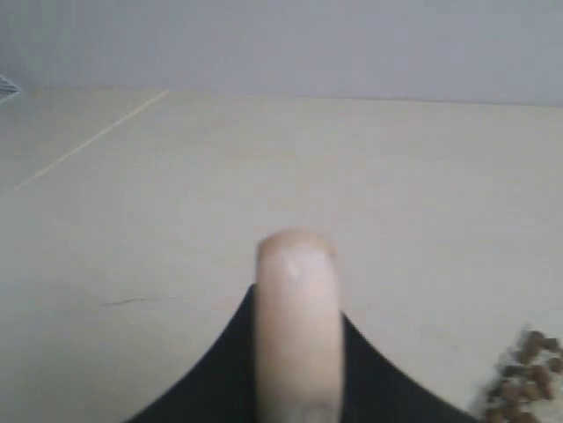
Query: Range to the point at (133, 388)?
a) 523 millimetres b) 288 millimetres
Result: b
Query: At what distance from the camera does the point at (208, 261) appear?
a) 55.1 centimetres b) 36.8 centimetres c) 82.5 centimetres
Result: b
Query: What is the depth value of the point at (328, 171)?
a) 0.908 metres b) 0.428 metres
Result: b
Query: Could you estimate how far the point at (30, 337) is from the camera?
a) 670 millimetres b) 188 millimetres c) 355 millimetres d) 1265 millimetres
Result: c
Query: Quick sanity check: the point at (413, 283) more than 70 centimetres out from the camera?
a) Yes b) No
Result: b
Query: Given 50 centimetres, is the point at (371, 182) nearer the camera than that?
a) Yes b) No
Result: a
